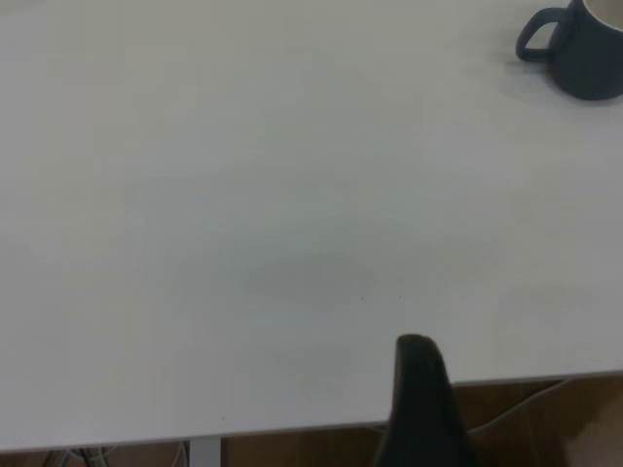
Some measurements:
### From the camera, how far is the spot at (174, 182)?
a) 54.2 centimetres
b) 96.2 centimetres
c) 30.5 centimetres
a) 54.2 centimetres

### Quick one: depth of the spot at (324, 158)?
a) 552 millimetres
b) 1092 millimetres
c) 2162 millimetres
a) 552 millimetres

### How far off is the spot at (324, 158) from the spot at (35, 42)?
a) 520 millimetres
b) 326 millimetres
b) 326 millimetres

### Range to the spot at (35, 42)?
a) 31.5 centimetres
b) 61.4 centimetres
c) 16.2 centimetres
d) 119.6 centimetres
b) 61.4 centimetres

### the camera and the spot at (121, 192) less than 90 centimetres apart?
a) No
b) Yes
b) Yes

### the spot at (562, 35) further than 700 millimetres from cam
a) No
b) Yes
a) No

